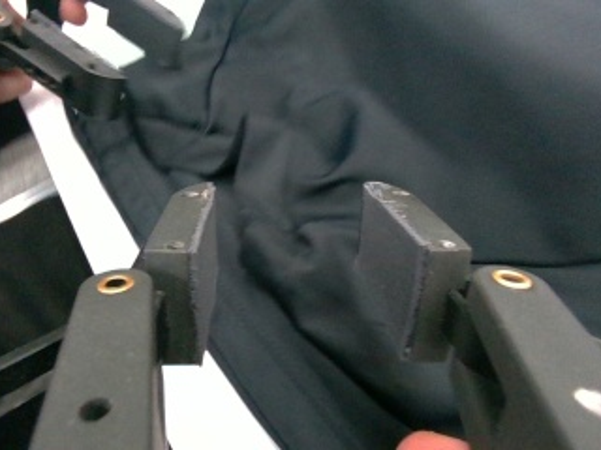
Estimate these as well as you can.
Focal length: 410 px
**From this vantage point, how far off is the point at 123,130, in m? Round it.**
It's about 0.21 metres away.

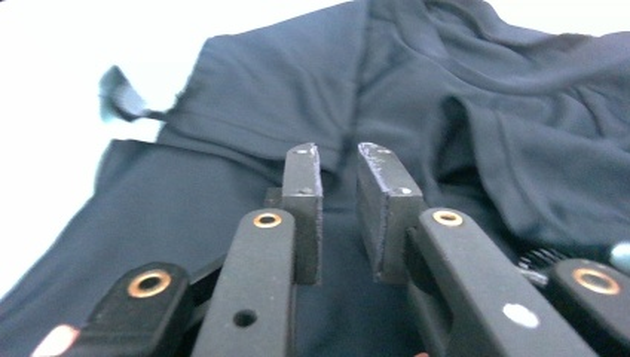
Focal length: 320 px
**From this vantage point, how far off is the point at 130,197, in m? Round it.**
It's about 0.14 metres away.

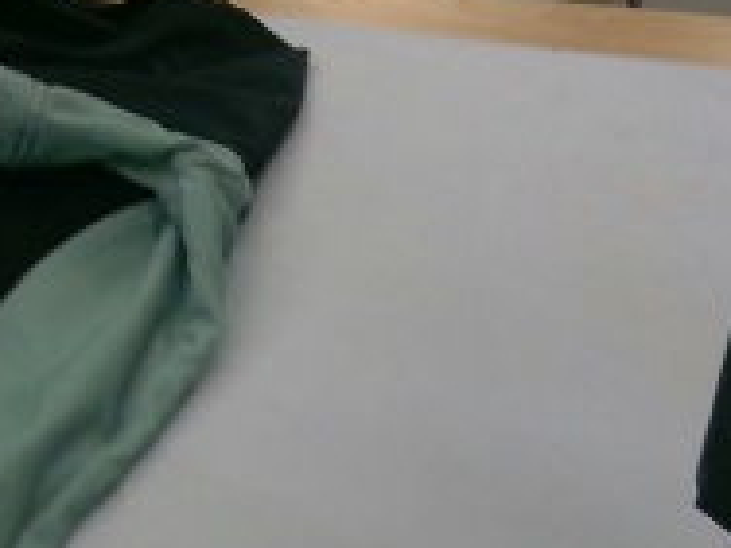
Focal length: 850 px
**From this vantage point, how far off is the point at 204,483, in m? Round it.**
It's about 0.21 metres away.

